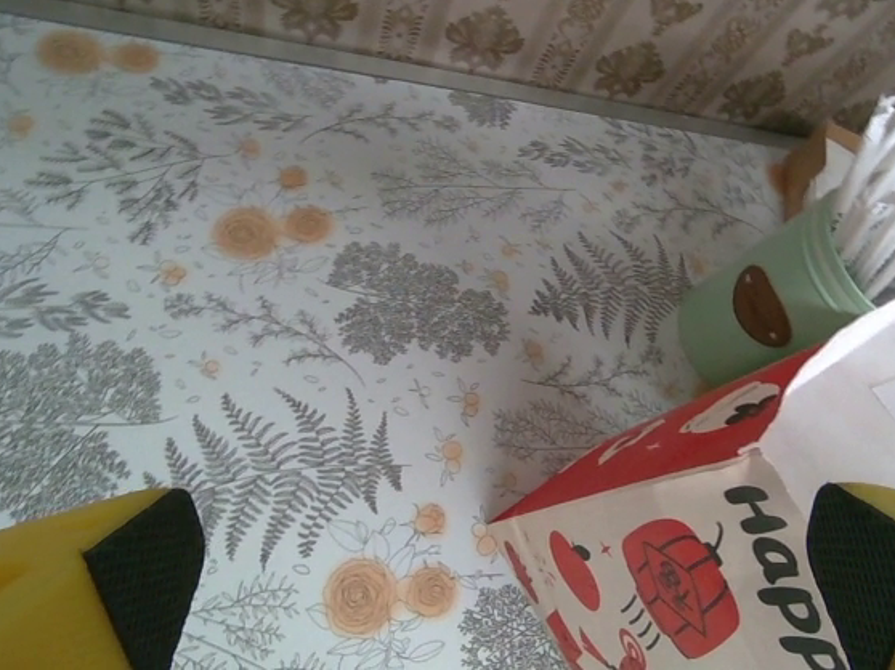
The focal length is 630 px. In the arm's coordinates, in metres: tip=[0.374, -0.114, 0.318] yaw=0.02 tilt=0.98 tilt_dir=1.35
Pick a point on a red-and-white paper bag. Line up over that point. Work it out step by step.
Red-and-white paper bag: pixel (695, 550)
Spot straight below the gripper: (320, 586)
Offset right in the image: about 0.098 m
Offset up in the image: about 0.004 m
Image right, in the arm's axes = (cos(yaw), sin(yaw)) = (cos(0.02), sin(0.02)) = (1.000, 0.020)
Image up, in the arm's axes = (-sin(yaw), cos(yaw)) = (-0.020, 1.000)
Move = offset right * image right + offset up * image up = 0.098 * (1.000, 0.020) + 0.004 * (-0.020, 1.000) = (0.098, 0.006) m
Goal = tip + move = (0.374, -0.114) + (0.098, 0.006) = (0.472, -0.108) m
Length of the move = sqrt(0.098^2 + 0.006^2) = 0.098 m
Lined up before moving (within 0.02 m)? 0.098 >= 0.02, so no
